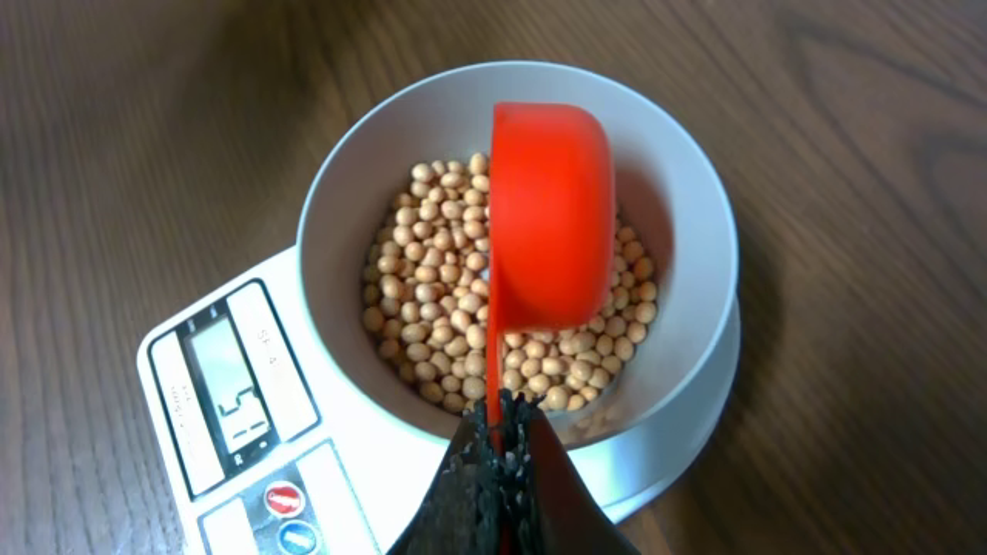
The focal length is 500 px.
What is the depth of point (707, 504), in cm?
18.4
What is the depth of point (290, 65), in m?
0.28
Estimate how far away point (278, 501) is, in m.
0.17
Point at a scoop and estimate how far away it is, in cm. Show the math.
Location: (552, 202)
Edge pixels: (491, 262), (610, 264)
Size in pixels = sqrt((610 - 491)^2 + (264 - 262)^2) = 119 px
Physical size: about 3.0 cm
Distance = focal length * physical size / size in pixels = 500 * 3.0 / 119 = 12.6 cm
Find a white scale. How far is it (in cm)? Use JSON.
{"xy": [299, 469], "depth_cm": 17.7}
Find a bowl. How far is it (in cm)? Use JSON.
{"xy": [429, 124], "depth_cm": 16.7}
